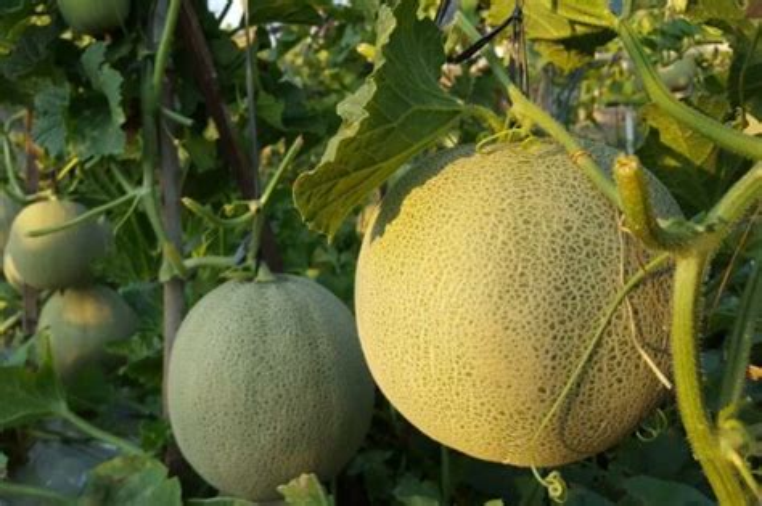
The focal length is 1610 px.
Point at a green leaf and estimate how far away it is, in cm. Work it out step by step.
Pixel: (105, 79)
Endpoints: (90, 45), (122, 122)
Apparent span = √((122 - 90)² + (122 - 45)²) = 83 px
True span ≈ 9.0 cm
Distance from the camera = focal length × true span / apparent span = 1610 × 9.0 / 83 = 174.6 cm
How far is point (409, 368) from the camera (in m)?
1.167
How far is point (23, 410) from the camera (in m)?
1.759
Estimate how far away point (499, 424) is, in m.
1.156
